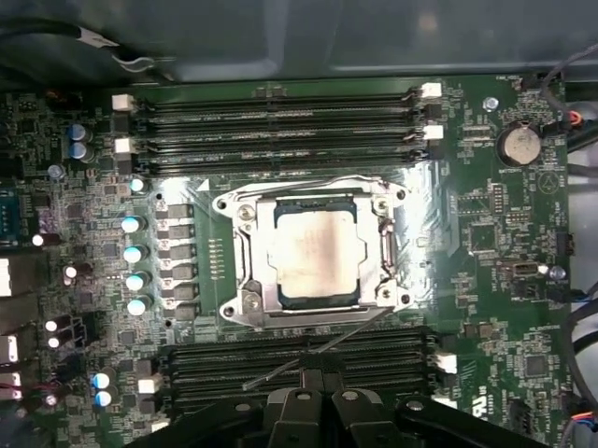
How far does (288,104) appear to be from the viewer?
0.19 meters

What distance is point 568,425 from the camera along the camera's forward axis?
21.1 cm

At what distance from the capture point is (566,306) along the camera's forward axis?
0.21 metres

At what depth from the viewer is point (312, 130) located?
0.19 metres

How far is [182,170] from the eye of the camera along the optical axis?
0.628 ft

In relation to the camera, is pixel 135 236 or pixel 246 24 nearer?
pixel 246 24

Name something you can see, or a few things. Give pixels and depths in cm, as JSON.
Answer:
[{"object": "coin battery", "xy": [519, 146], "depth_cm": 19.7}, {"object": "metal-framed socket", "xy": [239, 257], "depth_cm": 19.2}, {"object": "cpu", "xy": [312, 252], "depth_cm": 19.0}]

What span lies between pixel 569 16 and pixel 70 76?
22.0cm

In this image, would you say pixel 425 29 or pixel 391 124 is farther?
pixel 391 124

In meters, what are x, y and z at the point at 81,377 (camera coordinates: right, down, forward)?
(-0.114, 0.078, 0.193)

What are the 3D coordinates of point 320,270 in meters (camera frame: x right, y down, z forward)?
(0.012, 0.021, 0.191)

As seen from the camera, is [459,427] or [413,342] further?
[413,342]

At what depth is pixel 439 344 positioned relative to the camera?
0.19 m

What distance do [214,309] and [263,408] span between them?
0.10m

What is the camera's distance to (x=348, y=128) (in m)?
0.20

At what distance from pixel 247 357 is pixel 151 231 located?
83 mm

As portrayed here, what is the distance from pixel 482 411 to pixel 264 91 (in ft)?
0.70

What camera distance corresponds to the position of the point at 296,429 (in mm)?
91
